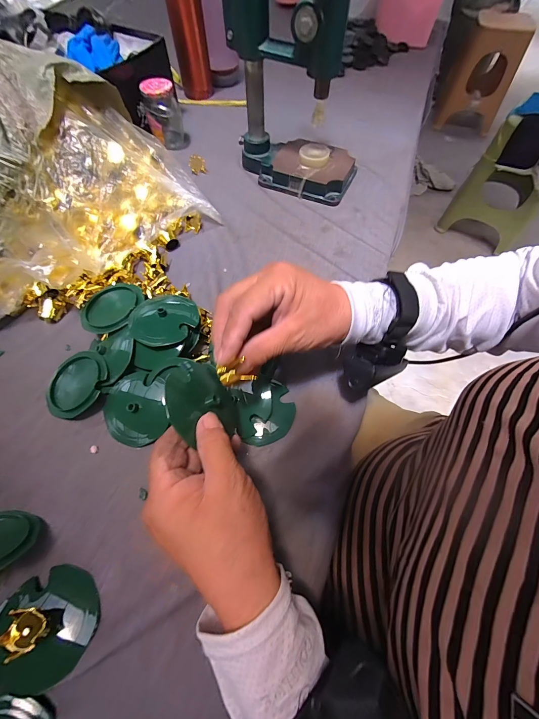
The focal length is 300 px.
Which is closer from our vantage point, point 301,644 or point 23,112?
point 301,644

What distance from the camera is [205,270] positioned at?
1.419 ft

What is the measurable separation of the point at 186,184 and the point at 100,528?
0.489 meters

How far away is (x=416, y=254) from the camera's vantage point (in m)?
1.586

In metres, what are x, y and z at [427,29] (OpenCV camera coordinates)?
(0.489, -1.023, 0.931)

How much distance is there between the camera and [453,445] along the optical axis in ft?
0.784

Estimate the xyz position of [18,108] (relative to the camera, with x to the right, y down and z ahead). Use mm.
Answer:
(-336, -336, 404)

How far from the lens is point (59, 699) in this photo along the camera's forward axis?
0.729 feet

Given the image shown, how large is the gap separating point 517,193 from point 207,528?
1.937 meters

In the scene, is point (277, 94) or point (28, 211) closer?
point (28, 211)

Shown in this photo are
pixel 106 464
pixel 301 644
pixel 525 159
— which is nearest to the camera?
pixel 301 644

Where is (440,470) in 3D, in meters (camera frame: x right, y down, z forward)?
(0.133, 0.087, 0.234)

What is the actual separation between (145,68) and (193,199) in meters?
0.328

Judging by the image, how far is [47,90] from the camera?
411 mm

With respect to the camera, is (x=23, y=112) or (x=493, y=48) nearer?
(x=23, y=112)

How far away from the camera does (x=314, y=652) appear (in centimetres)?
17.7

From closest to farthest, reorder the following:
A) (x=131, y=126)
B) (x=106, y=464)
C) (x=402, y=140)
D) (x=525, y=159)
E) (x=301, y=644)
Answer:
(x=301, y=644)
(x=106, y=464)
(x=131, y=126)
(x=402, y=140)
(x=525, y=159)

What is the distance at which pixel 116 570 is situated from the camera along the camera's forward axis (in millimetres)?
260

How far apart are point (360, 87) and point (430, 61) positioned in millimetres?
280

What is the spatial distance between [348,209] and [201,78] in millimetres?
520

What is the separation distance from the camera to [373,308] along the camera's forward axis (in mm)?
252

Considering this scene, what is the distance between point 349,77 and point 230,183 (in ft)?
1.799

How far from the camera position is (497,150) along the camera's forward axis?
3.963 ft
